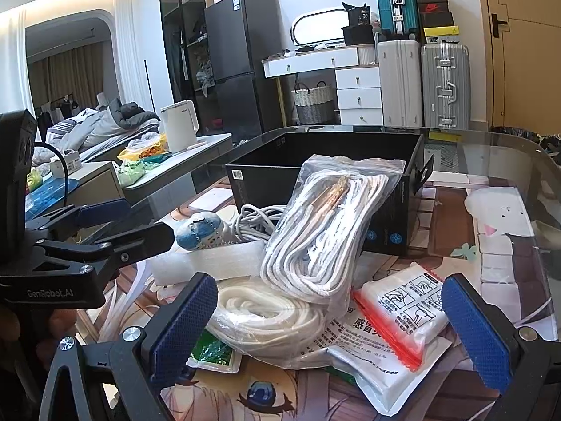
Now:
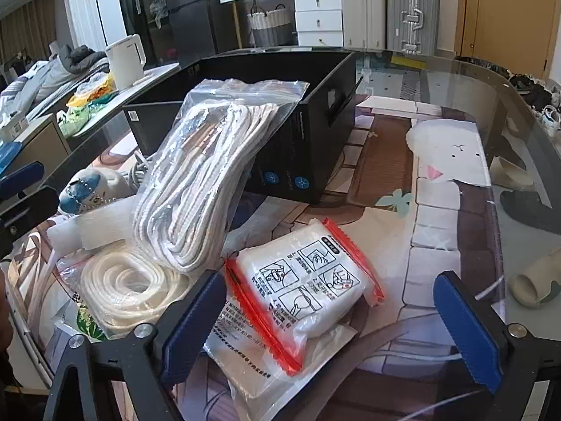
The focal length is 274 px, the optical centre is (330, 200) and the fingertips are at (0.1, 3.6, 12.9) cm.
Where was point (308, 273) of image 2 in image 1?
[420, 296]
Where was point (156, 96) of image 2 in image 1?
[252, 160]
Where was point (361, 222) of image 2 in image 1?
[442, 267]
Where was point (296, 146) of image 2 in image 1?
[396, 208]
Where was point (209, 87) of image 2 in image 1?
[323, 159]
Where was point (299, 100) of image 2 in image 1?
[402, 172]
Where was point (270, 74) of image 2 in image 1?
[362, 150]
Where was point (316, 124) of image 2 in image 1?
[410, 192]
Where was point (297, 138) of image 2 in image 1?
[398, 202]
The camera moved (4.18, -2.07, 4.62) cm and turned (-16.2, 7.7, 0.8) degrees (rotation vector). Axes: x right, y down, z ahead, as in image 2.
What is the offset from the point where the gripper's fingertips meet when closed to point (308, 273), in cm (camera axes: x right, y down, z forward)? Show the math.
Same point in image 1: (420, 296)
Lens distortion: too large to triangulate
Depth by eye ≈ 11.6 cm
Right of the camera = (x − centre x) × depth ÷ focal length = (308 − 330) × 11.6 ÷ 274 = -0.9 cm
Down from the camera = (y − centre y) × depth ÷ focal length = (273 − 200) × 11.6 ÷ 274 = 3.1 cm
From the fingertips = (right, down, depth) − fingertips = (-0.9, 3.1, 11.6) − (0.1, 3.6, 12.9) = (-1.0, -0.5, -1.3) cm
Would closing now pinch that exact spot? yes
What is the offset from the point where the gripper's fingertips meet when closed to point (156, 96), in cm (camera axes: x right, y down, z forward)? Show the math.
Same point in image 1: (252, 160)
Lens distortion: too large to triangulate
Depth by eye ≈ 20.8 cm
Right of the camera ≈ -16.6 cm
Down from the camera ≈ -10.0 cm
From the fingertips = (right, down, depth) − fingertips = (-16.6, -10.0, 20.8) − (0.1, 3.6, 12.9) = (-16.7, -13.6, 7.9) cm
Would closing now pinch that exact spot? no
